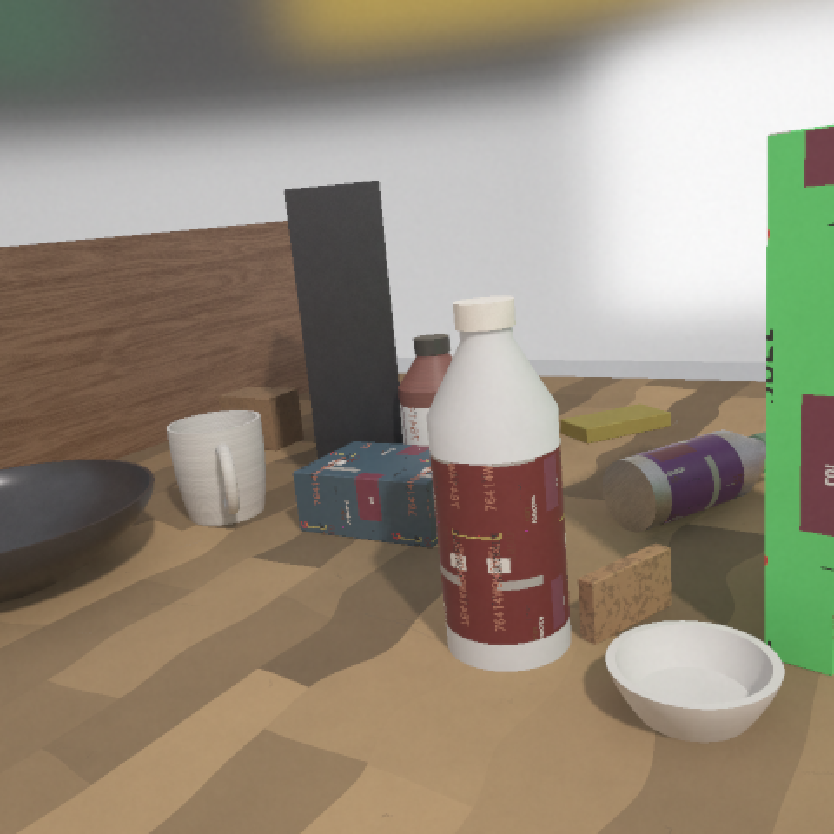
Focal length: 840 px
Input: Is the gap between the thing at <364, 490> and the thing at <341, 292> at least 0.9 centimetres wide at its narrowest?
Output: Yes
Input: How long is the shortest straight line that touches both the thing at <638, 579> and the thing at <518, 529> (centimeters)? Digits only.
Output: 0.5
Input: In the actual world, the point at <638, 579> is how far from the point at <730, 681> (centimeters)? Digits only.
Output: 7.9
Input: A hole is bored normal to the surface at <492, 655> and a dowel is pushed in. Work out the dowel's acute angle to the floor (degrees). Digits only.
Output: 0
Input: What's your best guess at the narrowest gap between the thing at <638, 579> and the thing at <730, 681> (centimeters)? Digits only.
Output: 3.1
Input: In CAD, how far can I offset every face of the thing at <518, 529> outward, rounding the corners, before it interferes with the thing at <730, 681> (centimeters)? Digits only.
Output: 3.6
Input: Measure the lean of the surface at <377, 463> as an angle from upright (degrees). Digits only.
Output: 90
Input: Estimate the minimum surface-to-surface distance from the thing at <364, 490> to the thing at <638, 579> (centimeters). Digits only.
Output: 15.9
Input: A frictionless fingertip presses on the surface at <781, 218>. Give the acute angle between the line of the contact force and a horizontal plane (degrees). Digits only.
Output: 0
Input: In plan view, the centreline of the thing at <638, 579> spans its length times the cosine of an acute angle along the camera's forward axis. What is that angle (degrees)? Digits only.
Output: 55
